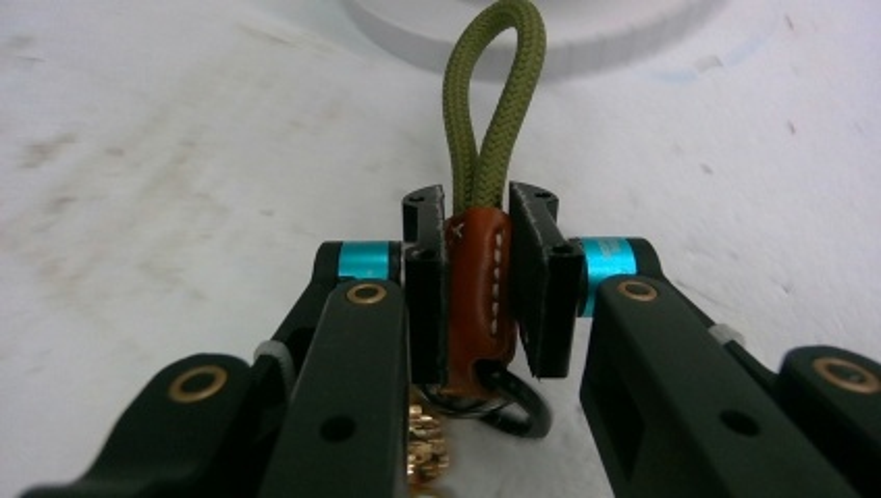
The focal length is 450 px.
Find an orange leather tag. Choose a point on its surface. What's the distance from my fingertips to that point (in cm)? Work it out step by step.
Where the fingertips would meet: pixel (475, 274), depth ≈ 11.2 cm
Orange leather tag: pixel (478, 229), depth ≈ 9.8 cm
Ahead = object depth - fingertip depth = 9.8 - 11.2 = -1.4 cm
Right of the fingertips ≈ 0.0 cm
Down from the fingertips ≈ -1.1 cm
Distance = √(ahead² + right² + down²) = √((-1.4)² + 0.0² + (-1.1)²) = 1.8 cm
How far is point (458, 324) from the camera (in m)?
0.094
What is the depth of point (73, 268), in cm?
15.1
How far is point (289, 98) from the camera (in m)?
0.167
